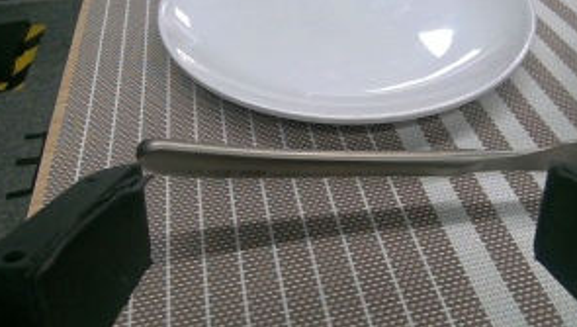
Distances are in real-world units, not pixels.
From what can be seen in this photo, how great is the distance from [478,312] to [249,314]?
0.244 ft

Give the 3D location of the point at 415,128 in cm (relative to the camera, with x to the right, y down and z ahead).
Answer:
(5.7, -1.6, 19.0)

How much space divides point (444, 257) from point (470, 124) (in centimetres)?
7.1

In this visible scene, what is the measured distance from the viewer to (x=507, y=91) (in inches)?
7.98

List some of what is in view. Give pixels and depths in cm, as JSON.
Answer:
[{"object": "knife", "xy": [370, 159], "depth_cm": 14.6}]

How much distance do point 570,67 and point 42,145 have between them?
43.17 inches

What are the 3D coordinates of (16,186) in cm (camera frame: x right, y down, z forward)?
(-60.4, 5.2, 95.0)

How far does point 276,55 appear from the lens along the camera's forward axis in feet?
0.72

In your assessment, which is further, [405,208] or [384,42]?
[384,42]

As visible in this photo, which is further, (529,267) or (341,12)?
(341,12)

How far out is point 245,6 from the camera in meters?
0.25

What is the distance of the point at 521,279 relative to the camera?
0.14m

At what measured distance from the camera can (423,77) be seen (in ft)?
0.67

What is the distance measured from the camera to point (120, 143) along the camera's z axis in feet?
0.63

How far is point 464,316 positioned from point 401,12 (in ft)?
0.57

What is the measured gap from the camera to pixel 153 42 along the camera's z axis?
0.24 m

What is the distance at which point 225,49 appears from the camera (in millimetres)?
221
